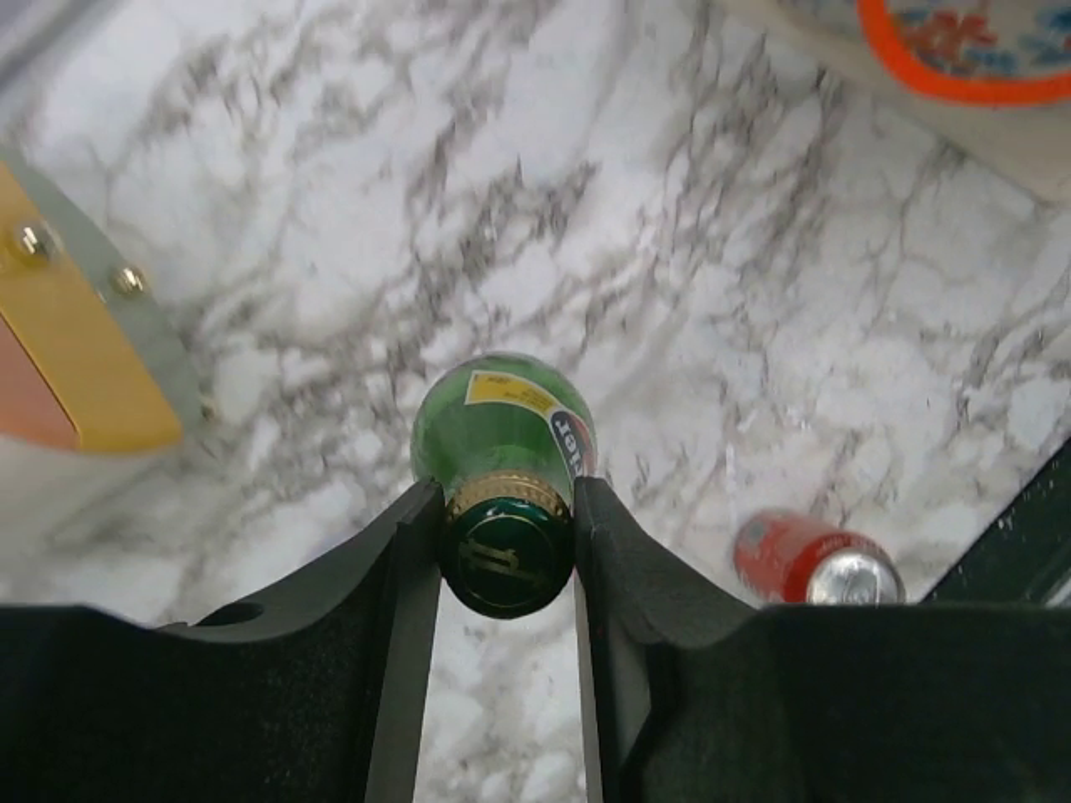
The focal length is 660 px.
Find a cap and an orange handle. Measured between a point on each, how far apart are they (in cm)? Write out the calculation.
Cap: pixel (507, 536), depth ≈ 12.9 cm
Orange handle: pixel (909, 71), depth ≈ 34.9 cm
Offset across the image ≈ 29.1 cm
Depth offset = 34.9 − 12.9 = 22.0 cm
Distance = √(offset across the image² + depth offset²) = √(29.1² + 22.0²) = 36.5 cm
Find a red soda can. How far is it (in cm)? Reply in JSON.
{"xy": [794, 559], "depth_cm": 36.0}
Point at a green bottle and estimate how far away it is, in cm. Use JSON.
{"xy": [504, 434], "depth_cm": 17.2}
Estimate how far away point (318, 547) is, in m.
0.455
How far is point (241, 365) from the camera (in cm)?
45.7
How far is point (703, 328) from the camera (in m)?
0.461
